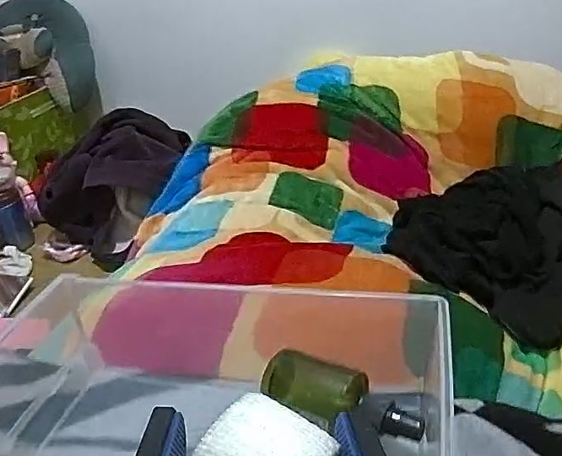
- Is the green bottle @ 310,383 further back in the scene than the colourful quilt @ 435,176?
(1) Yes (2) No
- 2
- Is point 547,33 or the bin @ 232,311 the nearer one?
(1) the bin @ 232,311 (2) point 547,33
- 1
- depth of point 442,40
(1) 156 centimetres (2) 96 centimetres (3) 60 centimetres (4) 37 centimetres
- 1
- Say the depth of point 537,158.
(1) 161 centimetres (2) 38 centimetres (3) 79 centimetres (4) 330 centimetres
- 3
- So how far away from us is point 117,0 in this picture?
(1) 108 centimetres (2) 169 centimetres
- 2
